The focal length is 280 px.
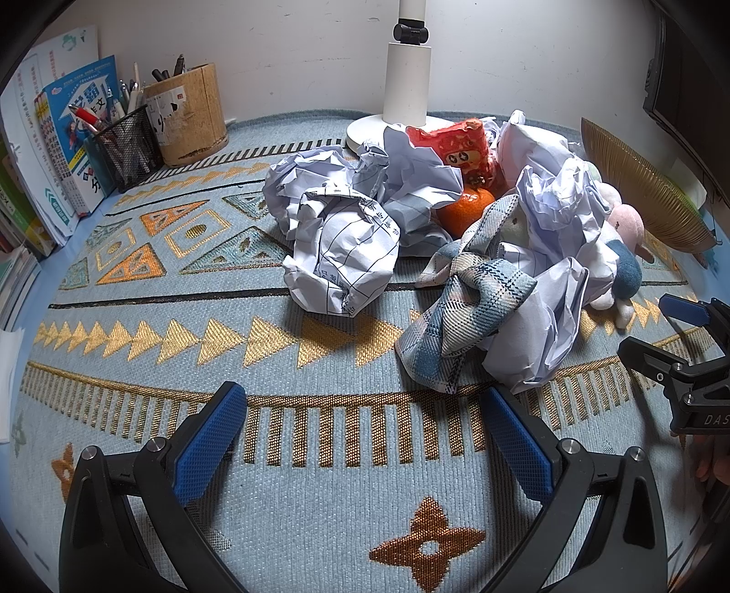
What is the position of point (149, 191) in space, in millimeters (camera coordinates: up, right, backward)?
(128, -242, -233)

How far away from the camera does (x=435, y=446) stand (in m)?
0.100

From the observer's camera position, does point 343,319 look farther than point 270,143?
No

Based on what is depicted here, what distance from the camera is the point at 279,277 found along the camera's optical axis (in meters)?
0.152

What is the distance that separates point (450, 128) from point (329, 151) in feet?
0.246

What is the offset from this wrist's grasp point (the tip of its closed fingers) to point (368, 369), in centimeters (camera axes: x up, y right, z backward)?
(0.6, 0.3, 0.9)

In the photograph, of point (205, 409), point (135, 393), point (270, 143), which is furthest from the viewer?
point (270, 143)

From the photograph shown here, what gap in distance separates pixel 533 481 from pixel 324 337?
0.346ft

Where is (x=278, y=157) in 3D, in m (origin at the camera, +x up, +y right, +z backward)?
(0.149, -0.085, -0.249)

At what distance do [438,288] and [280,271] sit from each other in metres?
0.089

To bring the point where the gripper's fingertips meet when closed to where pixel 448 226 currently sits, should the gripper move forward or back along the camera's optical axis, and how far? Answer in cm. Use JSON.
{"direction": "forward", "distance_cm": 3.3}

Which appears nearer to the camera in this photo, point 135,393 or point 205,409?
point 205,409

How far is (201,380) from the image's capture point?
11.5 centimetres

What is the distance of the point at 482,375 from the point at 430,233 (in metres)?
0.078

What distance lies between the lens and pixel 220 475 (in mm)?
90

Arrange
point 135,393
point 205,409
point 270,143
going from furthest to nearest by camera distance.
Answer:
point 270,143 > point 135,393 > point 205,409

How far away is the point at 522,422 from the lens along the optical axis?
0.253 ft

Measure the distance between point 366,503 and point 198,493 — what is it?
0.061 metres

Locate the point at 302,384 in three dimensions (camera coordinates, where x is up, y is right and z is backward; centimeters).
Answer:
(-3.5, -2.6, -11.6)

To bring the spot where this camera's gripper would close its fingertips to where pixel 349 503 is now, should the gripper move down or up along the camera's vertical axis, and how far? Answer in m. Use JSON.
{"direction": "down", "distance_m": 0.041}

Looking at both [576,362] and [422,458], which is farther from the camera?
[576,362]

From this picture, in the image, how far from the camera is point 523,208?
107 mm

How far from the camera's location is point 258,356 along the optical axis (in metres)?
0.124

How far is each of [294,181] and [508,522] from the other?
0.199 metres

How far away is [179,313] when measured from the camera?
13.7 cm

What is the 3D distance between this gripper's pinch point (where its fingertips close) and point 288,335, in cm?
4.0

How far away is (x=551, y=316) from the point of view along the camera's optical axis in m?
0.089
